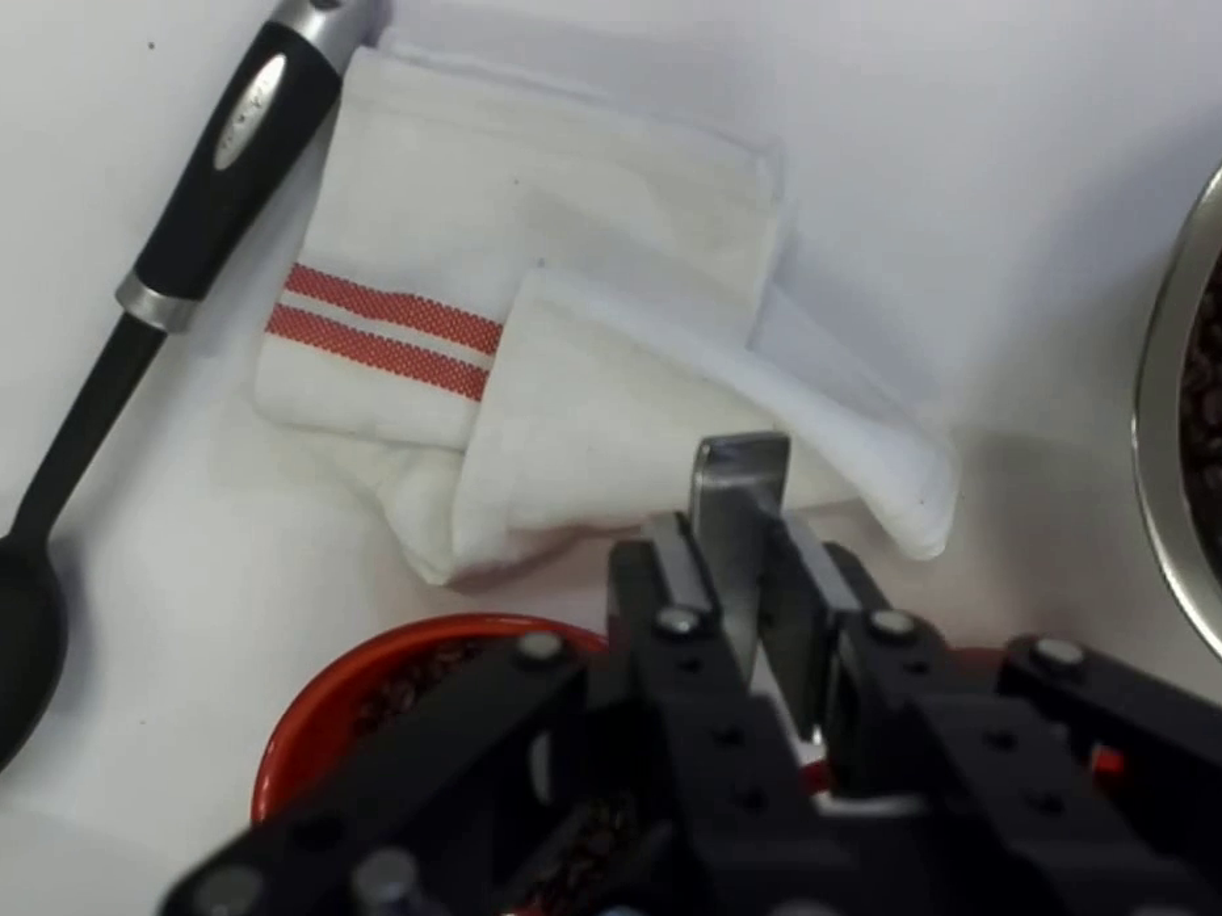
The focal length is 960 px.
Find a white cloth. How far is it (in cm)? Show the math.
Location: (508, 365)
Opposite edges: (289, 282), (951, 460)
Span in pixels = sqrt((951 - 289)**2 + (460 - 282)**2) = 686 px
True span ~ 19.6 cm
Distance = focal length * true span / span in pixels = 960 * 19.6 / 686 = 27.4 cm
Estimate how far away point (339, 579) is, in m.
0.340
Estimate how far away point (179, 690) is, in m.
0.360
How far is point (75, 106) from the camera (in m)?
0.320
